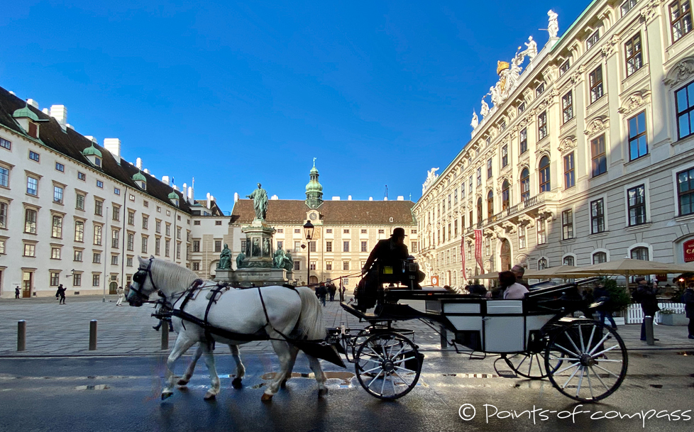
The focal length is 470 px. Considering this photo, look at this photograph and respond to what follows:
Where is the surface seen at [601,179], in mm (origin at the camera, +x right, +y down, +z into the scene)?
(13707, -1987, 25007)

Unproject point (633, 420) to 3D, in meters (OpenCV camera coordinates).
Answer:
(3.32, 2.37, 5.38)

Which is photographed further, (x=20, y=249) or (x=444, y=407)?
(x=20, y=249)

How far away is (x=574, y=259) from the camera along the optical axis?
2715 centimetres

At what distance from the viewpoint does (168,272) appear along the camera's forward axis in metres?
7.01

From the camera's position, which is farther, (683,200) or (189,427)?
(683,200)

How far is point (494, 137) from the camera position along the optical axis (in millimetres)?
41039

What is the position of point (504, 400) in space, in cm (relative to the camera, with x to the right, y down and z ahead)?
(214, 251, 634)

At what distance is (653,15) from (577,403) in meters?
21.7

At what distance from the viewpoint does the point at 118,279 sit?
54329 millimetres

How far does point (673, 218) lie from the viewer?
63.8ft

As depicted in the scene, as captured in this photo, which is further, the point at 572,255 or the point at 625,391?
the point at 572,255

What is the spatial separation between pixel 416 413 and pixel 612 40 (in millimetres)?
25077

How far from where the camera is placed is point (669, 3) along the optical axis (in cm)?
2002

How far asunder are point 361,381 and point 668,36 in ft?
72.1

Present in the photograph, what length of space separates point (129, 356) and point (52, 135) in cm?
4559

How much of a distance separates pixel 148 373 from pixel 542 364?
730 centimetres

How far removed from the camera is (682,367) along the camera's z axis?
8814mm

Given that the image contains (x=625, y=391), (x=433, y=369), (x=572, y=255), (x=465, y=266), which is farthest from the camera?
(x=465, y=266)

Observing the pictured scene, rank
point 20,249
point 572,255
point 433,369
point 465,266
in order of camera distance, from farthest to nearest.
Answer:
point 465,266 > point 20,249 > point 572,255 > point 433,369

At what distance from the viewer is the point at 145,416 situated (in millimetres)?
5642

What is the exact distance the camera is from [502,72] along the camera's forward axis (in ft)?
133

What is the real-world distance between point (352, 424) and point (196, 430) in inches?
68.3
